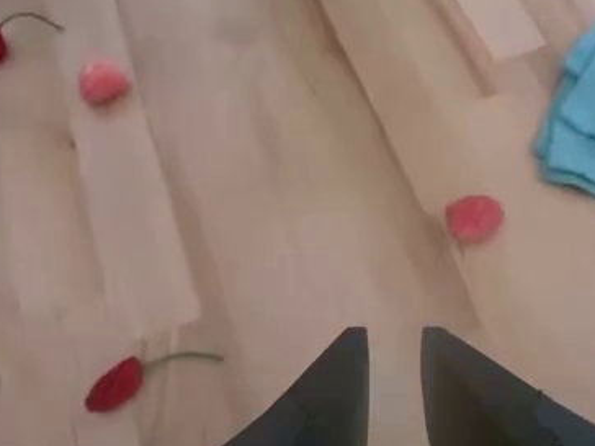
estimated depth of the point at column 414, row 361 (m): 0.272
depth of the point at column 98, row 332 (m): 0.294
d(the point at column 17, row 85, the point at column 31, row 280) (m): 0.143
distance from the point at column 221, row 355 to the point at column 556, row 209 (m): 0.211
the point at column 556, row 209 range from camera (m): 0.303
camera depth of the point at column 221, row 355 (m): 0.283
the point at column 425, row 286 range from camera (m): 0.289
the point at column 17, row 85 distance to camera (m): 0.374
